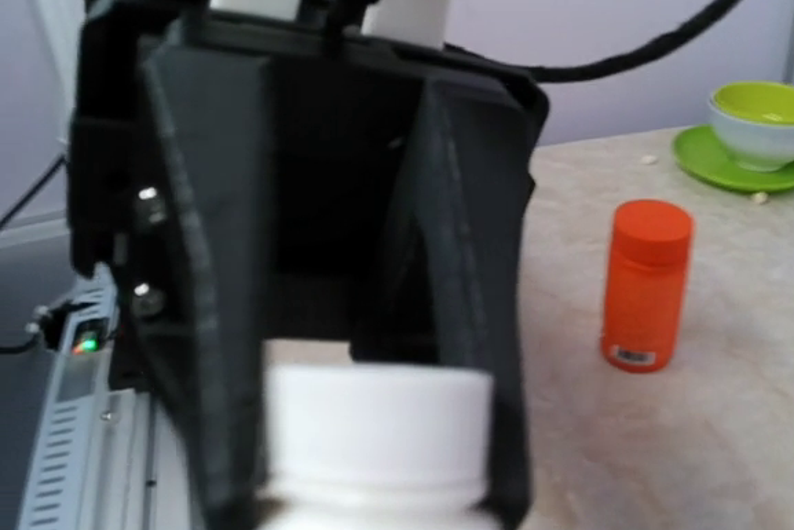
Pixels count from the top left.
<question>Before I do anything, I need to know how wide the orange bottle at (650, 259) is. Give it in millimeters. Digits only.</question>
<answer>49</answer>
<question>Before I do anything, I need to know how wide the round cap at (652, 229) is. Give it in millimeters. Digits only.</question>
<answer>46</answer>
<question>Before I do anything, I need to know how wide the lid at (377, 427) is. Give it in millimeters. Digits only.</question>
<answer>13</answer>
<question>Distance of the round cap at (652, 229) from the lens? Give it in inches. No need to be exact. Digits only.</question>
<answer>16</answer>
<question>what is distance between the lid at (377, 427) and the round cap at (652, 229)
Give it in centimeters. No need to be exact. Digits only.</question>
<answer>37</answer>
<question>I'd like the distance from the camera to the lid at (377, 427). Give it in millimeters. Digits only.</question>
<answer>74</answer>
